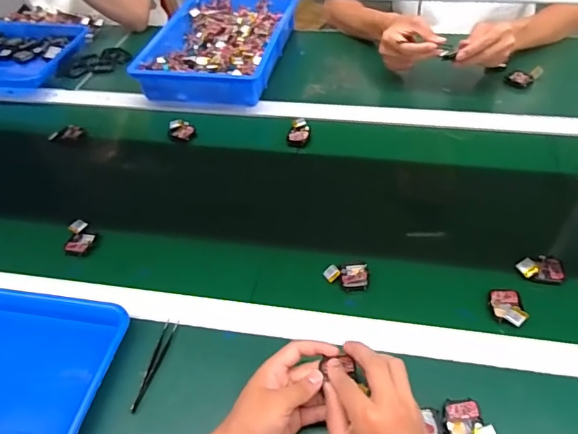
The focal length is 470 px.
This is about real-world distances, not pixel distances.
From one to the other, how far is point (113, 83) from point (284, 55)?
35.7cm

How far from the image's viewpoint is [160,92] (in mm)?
889

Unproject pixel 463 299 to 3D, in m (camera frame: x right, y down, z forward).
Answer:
(0.213, 0.101, 0.555)

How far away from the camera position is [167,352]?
1.760 feet

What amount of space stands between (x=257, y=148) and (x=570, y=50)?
631mm

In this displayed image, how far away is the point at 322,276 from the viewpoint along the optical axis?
1.946 feet

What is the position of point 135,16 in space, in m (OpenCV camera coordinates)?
(-0.322, -0.417, 1.060)

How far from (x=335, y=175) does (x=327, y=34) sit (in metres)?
0.296

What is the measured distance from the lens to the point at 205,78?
2.852ft

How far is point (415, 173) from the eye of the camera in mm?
1112

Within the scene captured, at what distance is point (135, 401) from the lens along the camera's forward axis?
1.630ft

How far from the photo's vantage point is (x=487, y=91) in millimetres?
884

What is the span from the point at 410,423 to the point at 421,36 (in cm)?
67.4

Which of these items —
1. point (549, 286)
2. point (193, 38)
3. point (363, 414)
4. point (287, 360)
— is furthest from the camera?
point (193, 38)

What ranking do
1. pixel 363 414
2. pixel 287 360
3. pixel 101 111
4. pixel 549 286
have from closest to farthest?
pixel 363 414, pixel 287 360, pixel 549 286, pixel 101 111

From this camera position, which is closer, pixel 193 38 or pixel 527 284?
pixel 527 284

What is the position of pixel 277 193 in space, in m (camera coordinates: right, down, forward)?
(-0.018, -0.040, 0.855)

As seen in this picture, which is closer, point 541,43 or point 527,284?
point 527,284

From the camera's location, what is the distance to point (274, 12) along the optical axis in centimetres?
105.3

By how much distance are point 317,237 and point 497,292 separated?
591mm

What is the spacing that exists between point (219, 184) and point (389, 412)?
546 mm

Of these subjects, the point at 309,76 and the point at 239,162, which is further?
the point at 309,76

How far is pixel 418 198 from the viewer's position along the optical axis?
3.702 ft
